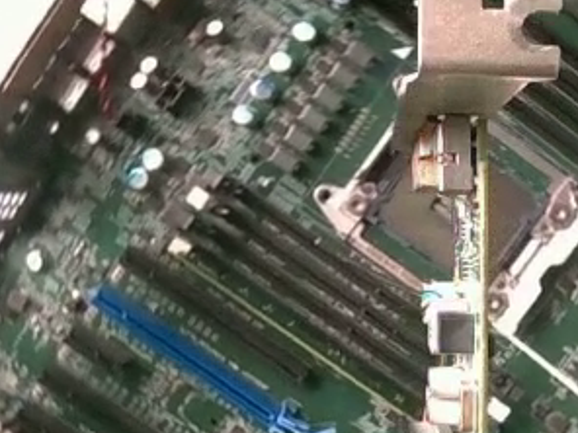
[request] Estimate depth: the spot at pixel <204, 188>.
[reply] 32 centimetres
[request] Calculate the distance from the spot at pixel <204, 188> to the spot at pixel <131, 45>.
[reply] 6 centimetres
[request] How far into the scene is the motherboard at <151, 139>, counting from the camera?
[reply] 33 centimetres
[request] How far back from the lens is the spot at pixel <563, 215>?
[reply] 31 centimetres
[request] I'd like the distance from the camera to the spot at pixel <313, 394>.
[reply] 32 centimetres
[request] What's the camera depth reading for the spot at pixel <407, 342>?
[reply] 32 centimetres
